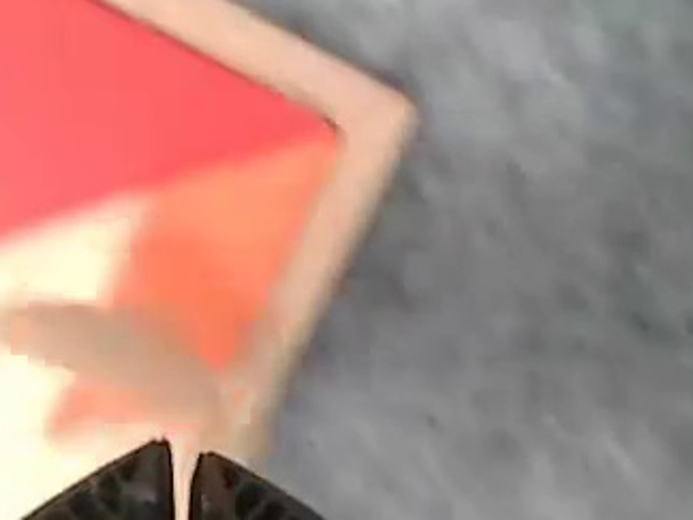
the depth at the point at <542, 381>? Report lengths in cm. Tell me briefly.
About 18.3 cm.

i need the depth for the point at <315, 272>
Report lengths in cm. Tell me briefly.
The camera is 16.8 cm from the point at <315, 272>.

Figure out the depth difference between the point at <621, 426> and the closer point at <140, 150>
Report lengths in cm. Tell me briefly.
Roughly 2.5 cm farther from the camera.

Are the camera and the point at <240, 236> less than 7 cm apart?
No

